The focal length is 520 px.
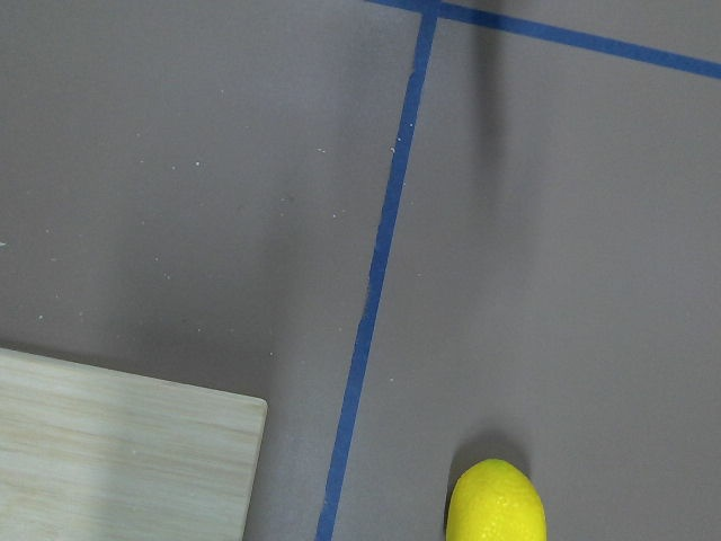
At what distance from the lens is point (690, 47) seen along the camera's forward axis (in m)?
0.335

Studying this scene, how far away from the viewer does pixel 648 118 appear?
333mm

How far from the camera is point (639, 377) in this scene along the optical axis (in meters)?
0.330

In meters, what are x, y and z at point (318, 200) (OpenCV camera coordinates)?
(-0.027, -0.043, 0.328)

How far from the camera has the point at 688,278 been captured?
33.2cm

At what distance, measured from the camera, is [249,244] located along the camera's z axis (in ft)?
1.071

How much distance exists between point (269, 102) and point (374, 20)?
8.4 centimetres

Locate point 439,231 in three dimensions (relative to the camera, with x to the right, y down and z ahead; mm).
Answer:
(49, -23, 329)

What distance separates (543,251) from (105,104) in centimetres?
29.1

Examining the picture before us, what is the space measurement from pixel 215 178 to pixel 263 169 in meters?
0.030

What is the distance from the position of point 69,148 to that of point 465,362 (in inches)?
11.10

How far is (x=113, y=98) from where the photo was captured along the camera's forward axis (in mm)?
326

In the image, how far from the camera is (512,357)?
329 mm

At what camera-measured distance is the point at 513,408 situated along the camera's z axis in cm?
32.8

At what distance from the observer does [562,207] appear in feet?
1.086

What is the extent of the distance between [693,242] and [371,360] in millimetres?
219

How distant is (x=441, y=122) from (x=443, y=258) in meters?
0.086

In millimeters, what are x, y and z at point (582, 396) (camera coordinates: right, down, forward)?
(140, 81, 329)
